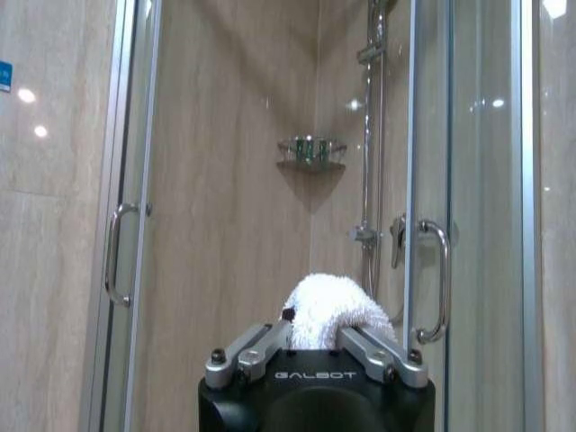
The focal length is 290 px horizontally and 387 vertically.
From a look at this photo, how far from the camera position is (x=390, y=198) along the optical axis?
1049mm

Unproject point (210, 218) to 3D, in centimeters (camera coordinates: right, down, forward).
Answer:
(-30.9, -0.8, 112.5)

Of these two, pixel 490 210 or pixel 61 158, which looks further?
pixel 61 158

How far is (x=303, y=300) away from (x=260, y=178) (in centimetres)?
110.9

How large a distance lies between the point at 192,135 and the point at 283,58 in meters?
0.524

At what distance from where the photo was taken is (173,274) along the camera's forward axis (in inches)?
41.04

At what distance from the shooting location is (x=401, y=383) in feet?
0.403

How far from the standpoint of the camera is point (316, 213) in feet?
4.504

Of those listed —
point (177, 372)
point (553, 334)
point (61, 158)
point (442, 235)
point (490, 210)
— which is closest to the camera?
point (442, 235)

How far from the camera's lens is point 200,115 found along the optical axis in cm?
111.2

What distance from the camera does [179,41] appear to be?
1069 millimetres

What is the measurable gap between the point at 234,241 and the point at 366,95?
2.206 ft

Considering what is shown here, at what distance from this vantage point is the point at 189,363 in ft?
3.499

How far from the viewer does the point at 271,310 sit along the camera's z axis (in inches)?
49.59

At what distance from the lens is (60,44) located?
87.4cm

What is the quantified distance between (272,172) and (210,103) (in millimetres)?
334

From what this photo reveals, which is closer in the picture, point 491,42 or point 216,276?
point 491,42

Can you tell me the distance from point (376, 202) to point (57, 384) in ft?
3.626

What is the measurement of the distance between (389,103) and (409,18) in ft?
0.719

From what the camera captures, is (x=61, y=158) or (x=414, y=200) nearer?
(x=414, y=200)

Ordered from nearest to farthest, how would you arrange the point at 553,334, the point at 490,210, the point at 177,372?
the point at 553,334
the point at 490,210
the point at 177,372

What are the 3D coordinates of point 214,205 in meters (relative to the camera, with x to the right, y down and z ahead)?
(-0.295, -0.045, 1.139)

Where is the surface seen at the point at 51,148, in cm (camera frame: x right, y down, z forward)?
(-70.0, -15.9, 85.5)
